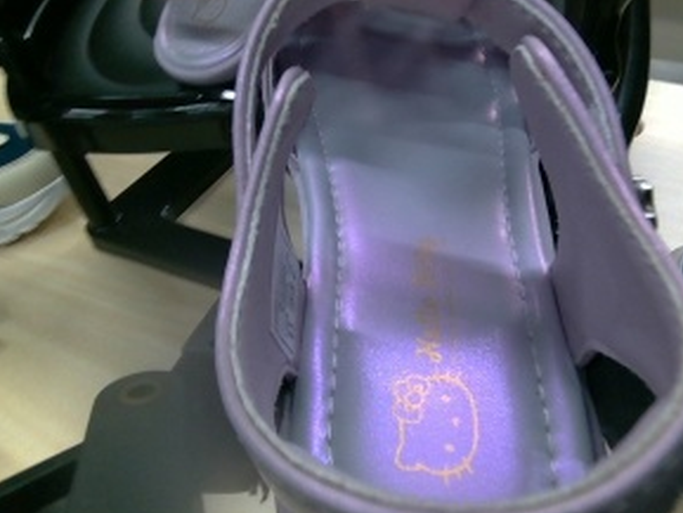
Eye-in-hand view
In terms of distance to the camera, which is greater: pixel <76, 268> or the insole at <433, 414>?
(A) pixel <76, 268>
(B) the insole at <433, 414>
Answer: A
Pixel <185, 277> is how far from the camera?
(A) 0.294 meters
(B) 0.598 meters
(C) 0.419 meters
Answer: A
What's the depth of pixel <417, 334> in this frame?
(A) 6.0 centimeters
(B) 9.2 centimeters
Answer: B
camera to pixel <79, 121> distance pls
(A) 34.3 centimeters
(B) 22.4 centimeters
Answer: B
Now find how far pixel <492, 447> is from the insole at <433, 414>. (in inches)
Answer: 0.4 inches
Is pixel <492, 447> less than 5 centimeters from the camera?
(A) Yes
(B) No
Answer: B
